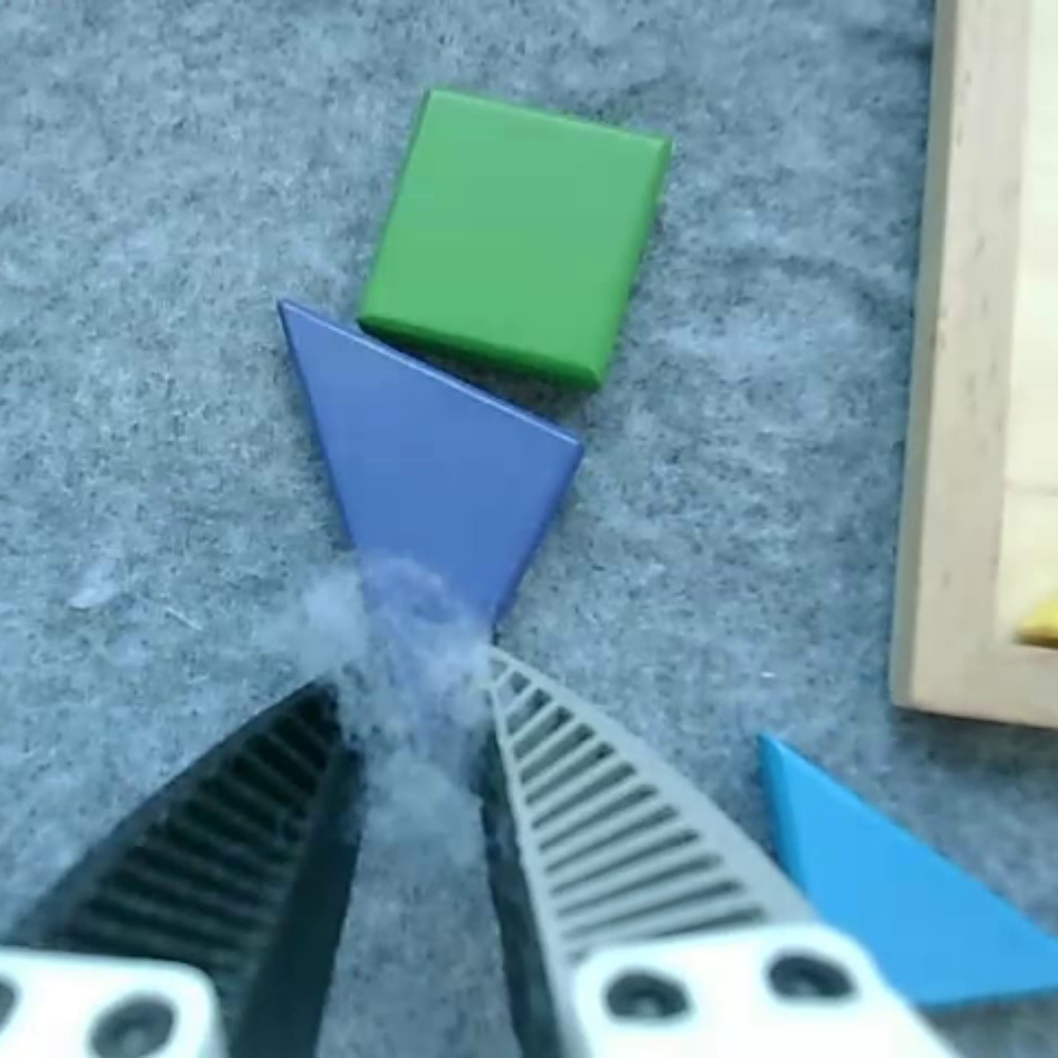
Which sits closer to the frame's right border: the flat-lying dark blue triangle at pixel x=450, y=479 or the light blue triangle at pixel x=951, y=942? -> the light blue triangle
Discarding the one that sits lower in the picture, which of the flat-lying dark blue triangle at pixel x=450, y=479 or the green square is kept? -> the green square
Suppose a robot labels objects in order along a horizontal pass, and the light blue triangle at pixel x=951, y=942 gets a later label than the green square. Did it start at the right or left? -> left
